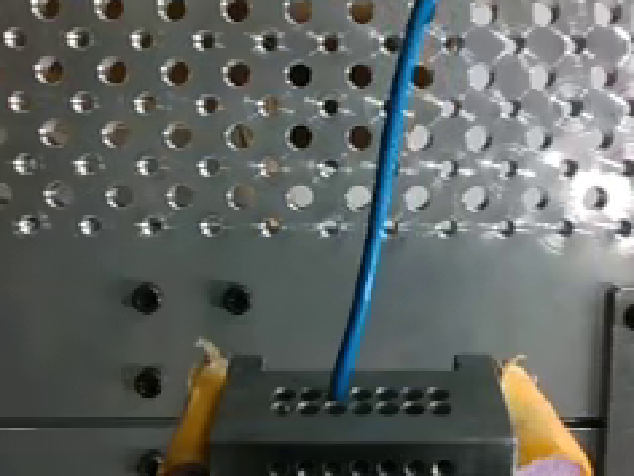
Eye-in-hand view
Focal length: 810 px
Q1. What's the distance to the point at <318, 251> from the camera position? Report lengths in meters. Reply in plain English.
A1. Roughly 0.276 m.

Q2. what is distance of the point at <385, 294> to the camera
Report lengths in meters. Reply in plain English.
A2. Its depth is about 0.278 m.

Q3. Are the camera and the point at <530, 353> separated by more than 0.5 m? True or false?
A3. False

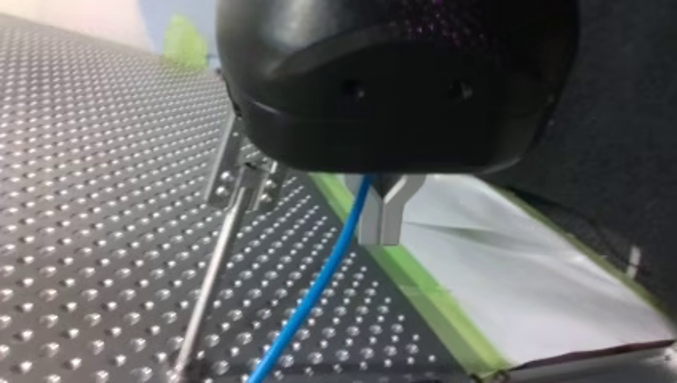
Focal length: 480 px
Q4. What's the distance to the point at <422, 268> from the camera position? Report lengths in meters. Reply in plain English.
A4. Roughly 0.456 m.

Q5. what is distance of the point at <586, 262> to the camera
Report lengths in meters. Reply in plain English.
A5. Its depth is about 0.703 m.

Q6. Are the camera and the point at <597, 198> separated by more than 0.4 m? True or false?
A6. True

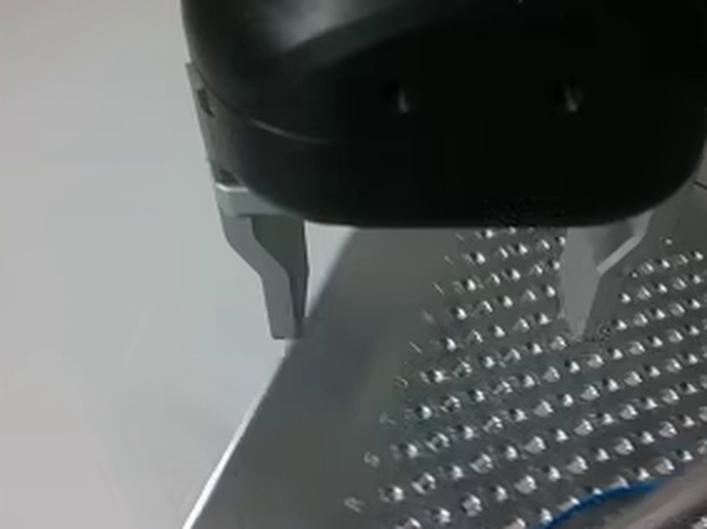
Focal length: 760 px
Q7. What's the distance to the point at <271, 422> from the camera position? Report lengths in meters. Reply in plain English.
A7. Roughly 0.297 m.

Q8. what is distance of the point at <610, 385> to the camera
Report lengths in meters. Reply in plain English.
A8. Its depth is about 0.359 m.

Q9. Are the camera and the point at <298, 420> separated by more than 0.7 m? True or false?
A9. False

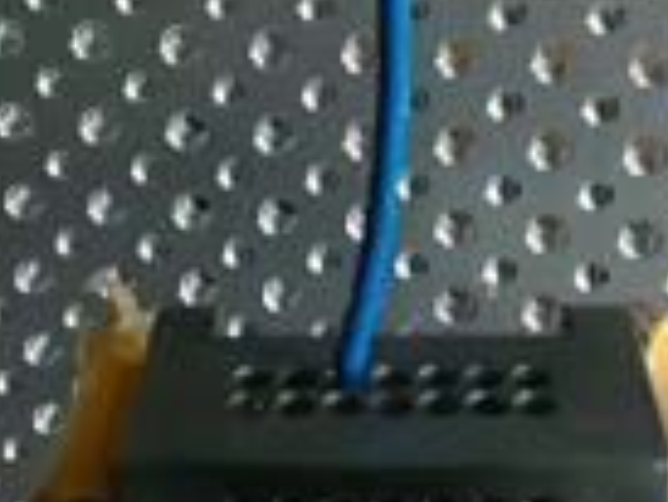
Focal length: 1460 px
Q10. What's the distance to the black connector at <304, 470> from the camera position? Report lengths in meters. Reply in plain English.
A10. Roughly 0.108 m.

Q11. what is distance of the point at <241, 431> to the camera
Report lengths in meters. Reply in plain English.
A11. Its depth is about 0.112 m.

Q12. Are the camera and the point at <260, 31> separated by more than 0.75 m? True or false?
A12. False

